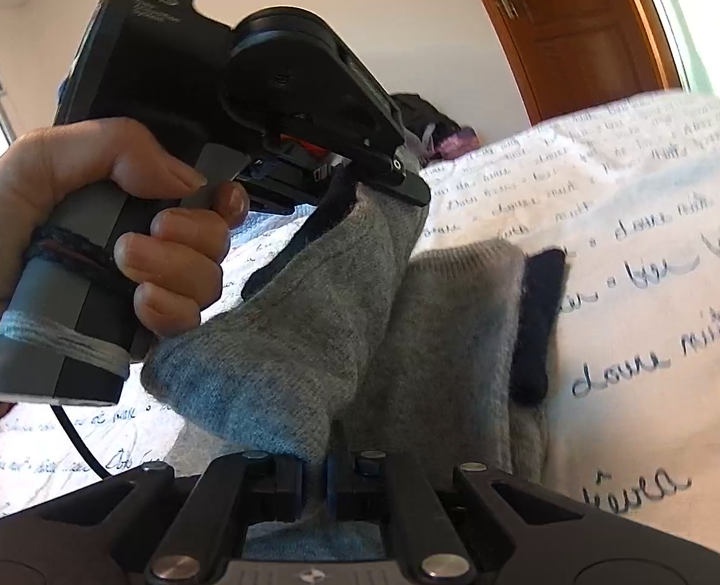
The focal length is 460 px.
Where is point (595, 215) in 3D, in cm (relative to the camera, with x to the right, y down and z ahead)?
(18.0, -6.0, 31.4)

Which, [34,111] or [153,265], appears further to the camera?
[34,111]

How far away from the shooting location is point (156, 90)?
131mm

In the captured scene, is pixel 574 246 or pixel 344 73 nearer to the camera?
pixel 344 73

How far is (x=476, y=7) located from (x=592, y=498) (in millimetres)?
2500

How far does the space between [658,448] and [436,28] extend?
8.019ft

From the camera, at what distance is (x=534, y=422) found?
0.561 feet

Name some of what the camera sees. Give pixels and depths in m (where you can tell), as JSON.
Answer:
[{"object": "grey garment", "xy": [293, 319]}, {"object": "bed cover", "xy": [655, 282], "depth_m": 0.214}]

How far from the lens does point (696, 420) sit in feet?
0.435

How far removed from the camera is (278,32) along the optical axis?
131 mm

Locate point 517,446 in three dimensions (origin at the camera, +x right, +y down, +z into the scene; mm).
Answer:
(61, 57, 161)

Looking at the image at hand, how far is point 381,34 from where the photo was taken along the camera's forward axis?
2.148 meters

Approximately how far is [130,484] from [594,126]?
627 millimetres

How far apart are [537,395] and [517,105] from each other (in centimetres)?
240.4

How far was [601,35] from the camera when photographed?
1942mm

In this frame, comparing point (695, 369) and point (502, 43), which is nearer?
point (695, 369)

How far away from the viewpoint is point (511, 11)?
197.8cm

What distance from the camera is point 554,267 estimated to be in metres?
0.258
